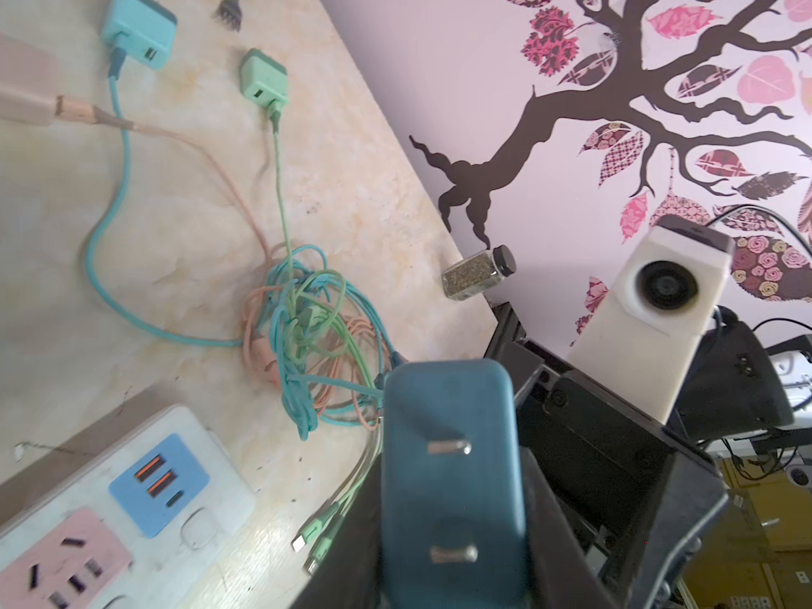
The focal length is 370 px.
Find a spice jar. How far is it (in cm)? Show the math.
Location: (473, 275)
Edges: (443, 289), (512, 256)
Size in pixels = sqrt((512 - 443)^2 + (289 - 256)^2) = 76 px
True size ≈ 11.4 cm
Depth = focal length * true size / size in pixels = 370 * 11.4 / 76 = 55.5 cm
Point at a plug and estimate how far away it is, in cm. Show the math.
Location: (138, 22)
Edges: (125, 52), (154, 1)
Size in pixels = sqrt((154 - 125)^2 + (52 - 1)^2) = 59 px
True size ≈ 4.9 cm
Depth = focal length * true size / size in pixels = 370 * 4.9 / 59 = 30.7 cm
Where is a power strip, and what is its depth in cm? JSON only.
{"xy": [116, 544], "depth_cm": 17.3}
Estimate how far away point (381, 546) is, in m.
0.067
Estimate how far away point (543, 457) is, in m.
0.174
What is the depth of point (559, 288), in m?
0.689
